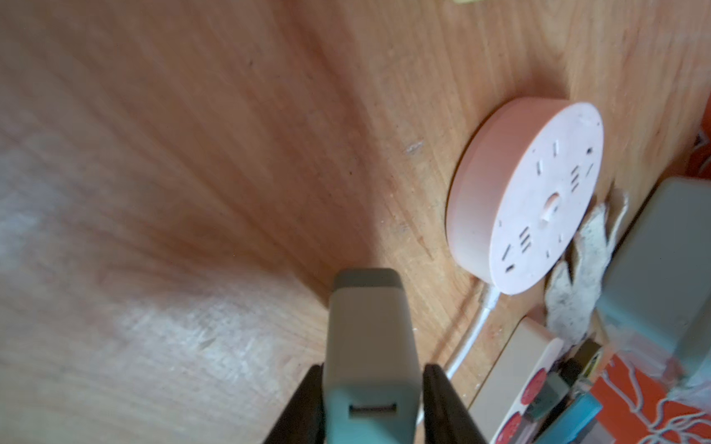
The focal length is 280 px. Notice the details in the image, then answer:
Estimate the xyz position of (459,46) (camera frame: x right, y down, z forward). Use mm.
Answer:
(43, -68, 114)

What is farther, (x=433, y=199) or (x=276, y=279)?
(x=433, y=199)

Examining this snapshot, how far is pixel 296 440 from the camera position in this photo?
66 millimetres

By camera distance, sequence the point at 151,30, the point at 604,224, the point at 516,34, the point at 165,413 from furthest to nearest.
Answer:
the point at 604,224
the point at 516,34
the point at 165,413
the point at 151,30

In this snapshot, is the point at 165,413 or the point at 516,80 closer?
the point at 165,413

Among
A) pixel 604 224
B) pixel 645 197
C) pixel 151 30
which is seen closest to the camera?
pixel 151 30

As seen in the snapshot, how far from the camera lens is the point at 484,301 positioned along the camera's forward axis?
19.5 centimetres

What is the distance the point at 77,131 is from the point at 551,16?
0.192 metres

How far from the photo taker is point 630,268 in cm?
32.9

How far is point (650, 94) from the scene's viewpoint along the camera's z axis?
0.776 feet

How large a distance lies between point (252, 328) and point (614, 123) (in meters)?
0.296

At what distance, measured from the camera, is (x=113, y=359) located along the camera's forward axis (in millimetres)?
89

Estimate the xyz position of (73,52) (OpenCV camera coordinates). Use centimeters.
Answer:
(-6.0, -3.4, 6.3)

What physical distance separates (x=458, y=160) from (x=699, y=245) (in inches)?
14.58

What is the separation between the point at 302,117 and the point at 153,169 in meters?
0.044

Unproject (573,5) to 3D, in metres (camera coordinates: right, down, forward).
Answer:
(0.115, -0.107, 0.141)

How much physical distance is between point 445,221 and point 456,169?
0.026 metres

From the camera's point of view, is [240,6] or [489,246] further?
[489,246]

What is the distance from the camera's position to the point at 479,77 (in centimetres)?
12.6

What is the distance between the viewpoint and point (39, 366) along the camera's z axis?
0.264 feet

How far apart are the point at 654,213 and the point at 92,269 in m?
0.517

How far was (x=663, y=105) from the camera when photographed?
0.264 meters

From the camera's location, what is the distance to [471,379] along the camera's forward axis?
249 mm
